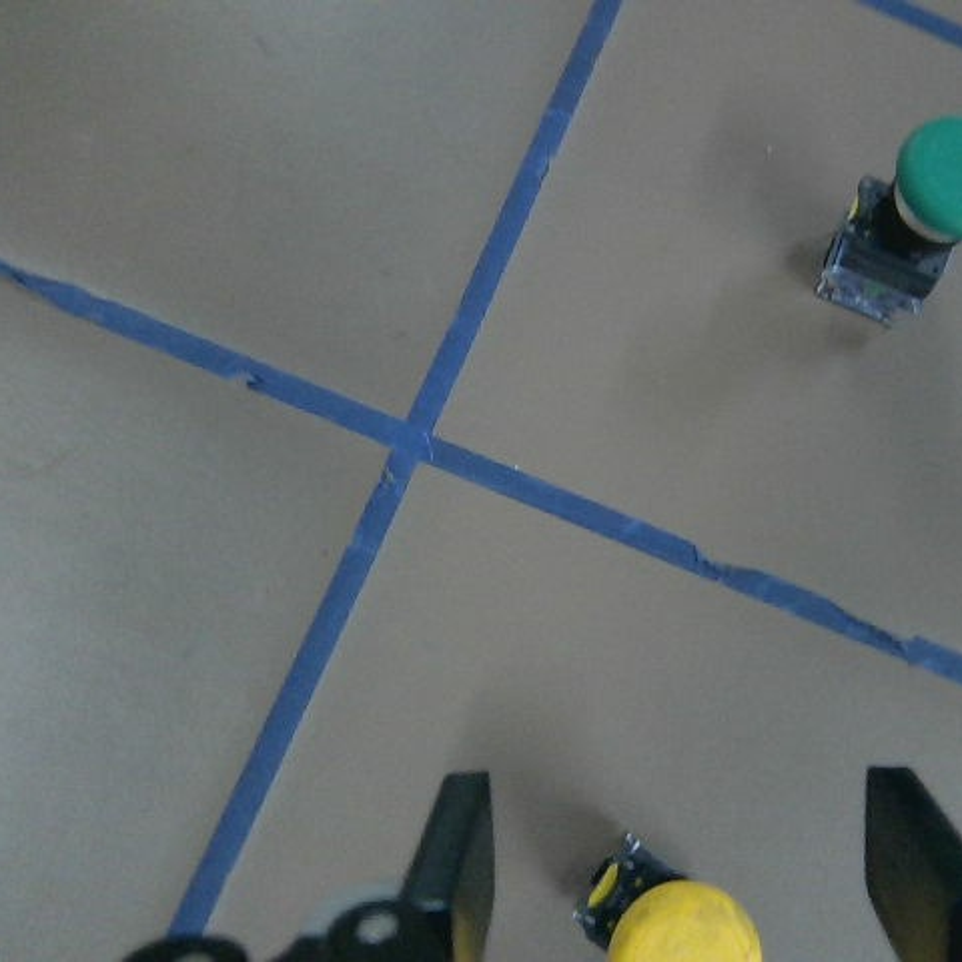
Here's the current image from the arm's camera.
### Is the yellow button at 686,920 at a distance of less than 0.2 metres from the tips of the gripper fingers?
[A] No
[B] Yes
[B] Yes

